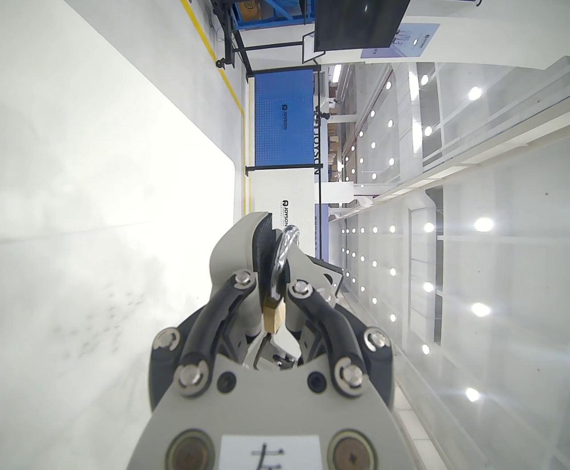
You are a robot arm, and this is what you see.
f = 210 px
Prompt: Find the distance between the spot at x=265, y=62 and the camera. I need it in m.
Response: 3.279 metres

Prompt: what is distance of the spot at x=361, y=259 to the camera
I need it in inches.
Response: 317.3 inches

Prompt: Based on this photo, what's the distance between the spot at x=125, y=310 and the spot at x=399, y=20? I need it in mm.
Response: 2995 millimetres

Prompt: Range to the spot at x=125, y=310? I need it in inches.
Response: 11.1 inches

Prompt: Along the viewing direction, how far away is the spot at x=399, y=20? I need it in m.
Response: 1.844 metres

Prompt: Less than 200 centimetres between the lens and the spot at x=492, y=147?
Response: no

